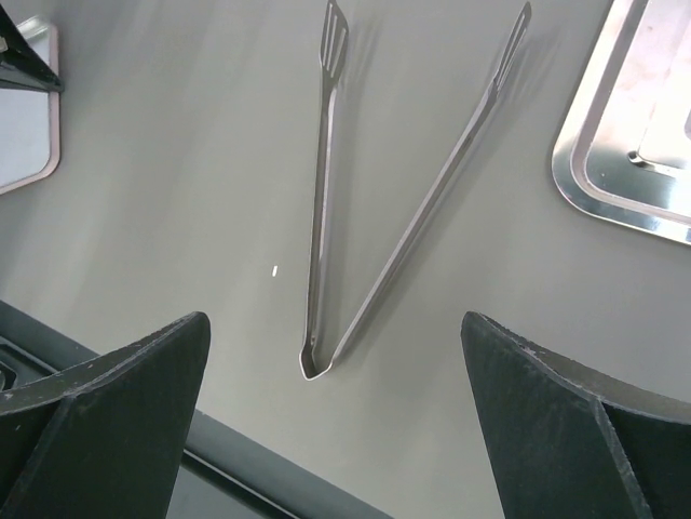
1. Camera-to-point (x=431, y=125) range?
299 millimeters
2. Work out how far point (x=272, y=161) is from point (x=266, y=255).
76 millimeters
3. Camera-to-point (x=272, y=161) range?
335 millimeters
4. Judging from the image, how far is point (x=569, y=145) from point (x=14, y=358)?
492 millimeters
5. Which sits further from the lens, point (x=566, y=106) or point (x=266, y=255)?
point (x=266, y=255)
